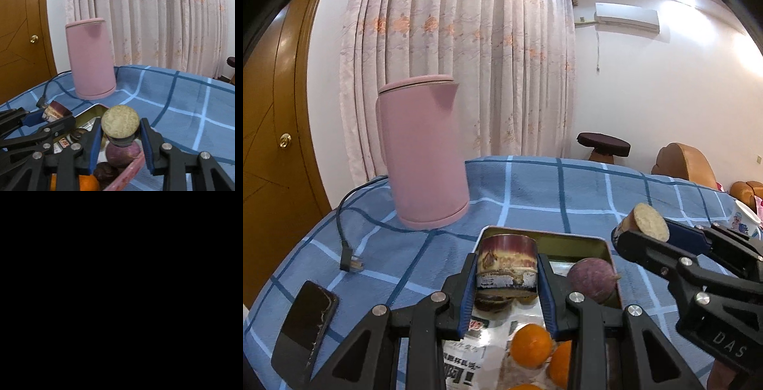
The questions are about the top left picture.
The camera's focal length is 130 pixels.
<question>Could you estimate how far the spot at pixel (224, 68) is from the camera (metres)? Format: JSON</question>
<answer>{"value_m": 1.799}</answer>
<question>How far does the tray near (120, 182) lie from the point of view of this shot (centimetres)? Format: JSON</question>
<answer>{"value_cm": 13.8}</answer>
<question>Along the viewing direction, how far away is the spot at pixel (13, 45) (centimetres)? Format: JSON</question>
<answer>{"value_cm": 72.4}</answer>
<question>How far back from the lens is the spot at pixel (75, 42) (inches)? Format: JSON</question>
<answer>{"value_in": 12.2}</answer>
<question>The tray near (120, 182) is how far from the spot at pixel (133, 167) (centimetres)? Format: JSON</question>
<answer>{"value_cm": 2.6}</answer>
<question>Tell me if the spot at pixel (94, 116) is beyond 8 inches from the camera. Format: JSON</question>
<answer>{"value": true}</answer>
